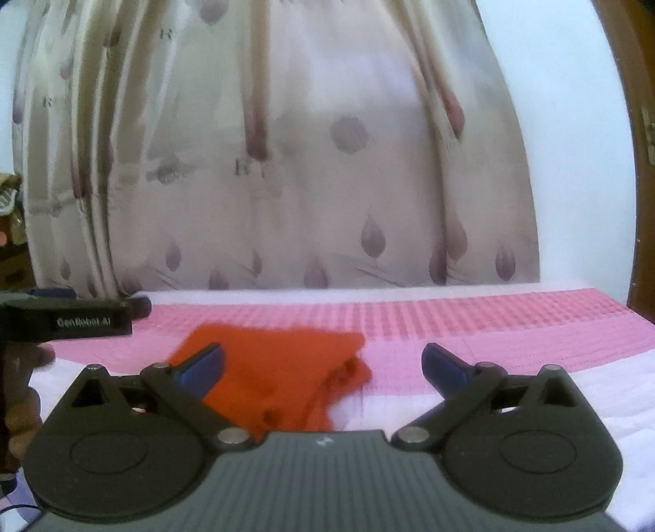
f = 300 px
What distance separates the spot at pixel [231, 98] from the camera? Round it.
The spot at pixel [231, 98] appears at a camera distance of 23 inches.

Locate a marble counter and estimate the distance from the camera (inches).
No marble counter in view, so I can't say.

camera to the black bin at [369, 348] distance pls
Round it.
This photo doesn't show any black bin.

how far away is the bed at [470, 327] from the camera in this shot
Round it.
Measured from the camera, the bed at [470, 327] is 17 inches away.

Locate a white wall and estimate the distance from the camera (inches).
[573, 143], 20 inches

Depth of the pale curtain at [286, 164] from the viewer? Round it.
Seen from the camera, the pale curtain at [286, 164] lies at a depth of 24 inches.

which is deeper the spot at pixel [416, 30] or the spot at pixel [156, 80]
Checking the spot at pixel [416, 30] against the spot at pixel [156, 80], the farther from the camera turns out to be the spot at pixel [156, 80].

